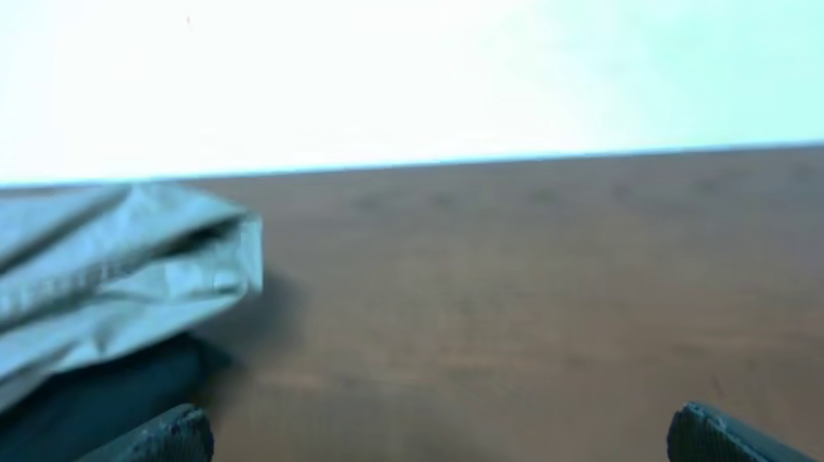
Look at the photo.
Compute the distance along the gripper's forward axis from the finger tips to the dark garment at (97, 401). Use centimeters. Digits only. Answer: 10.5
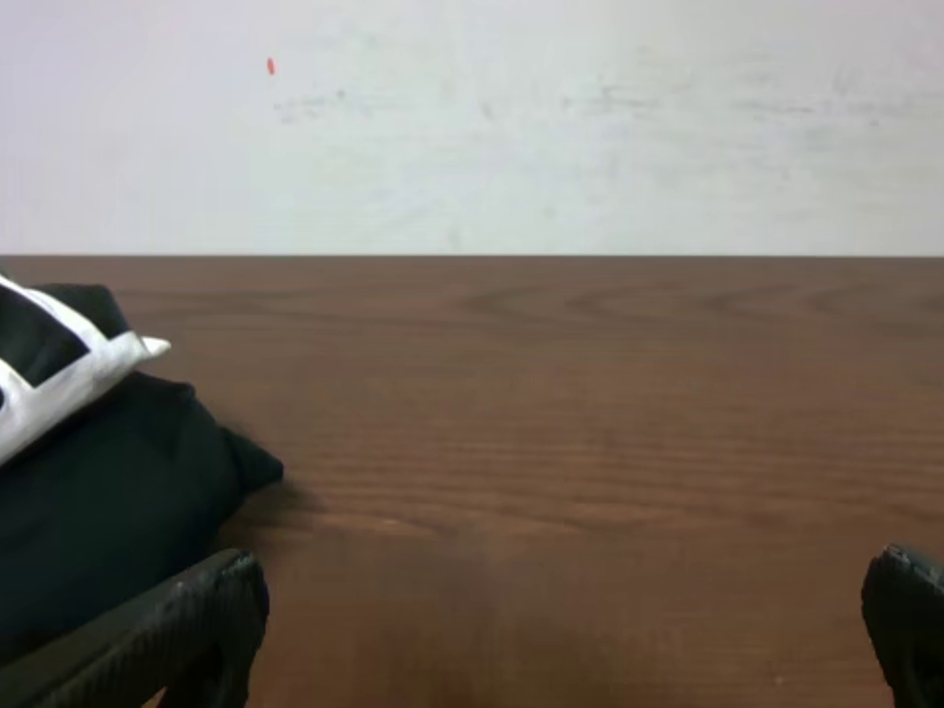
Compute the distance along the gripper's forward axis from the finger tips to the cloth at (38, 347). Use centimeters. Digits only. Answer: 12.5
